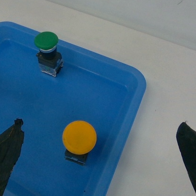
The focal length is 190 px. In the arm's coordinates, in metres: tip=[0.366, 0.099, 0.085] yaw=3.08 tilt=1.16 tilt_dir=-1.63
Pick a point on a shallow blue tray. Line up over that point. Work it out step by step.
Shallow blue tray: pixel (136, 88)
Where the gripper would land: (87, 183)
Error right in the picture ≈ 0.075 m
Error up in the picture ≈ 0.133 m
Picture right, in the arm's axes = (cos(yaw), sin(yaw)) = (cos(3.08), sin(3.08)) = (-0.998, 0.062)
Picture up, in the arm's axes = (-sin(yaw), cos(yaw)) = (-0.062, -0.998)
Move = error right × picture right + error up × picture up = 0.075 × (-0.998, 0.062) + 0.133 × (-0.062, -0.998) = (-0.083, -0.128) m
Goal = tip + move = (0.366, 0.099) + (-0.083, -0.128) = (0.283, -0.029) m
Distance to move = √((-0.083)² + (-0.128)²) = 0.153 m
Lined up before the move (within 0.02 m)? 0.153 ≥ 0.02, so no
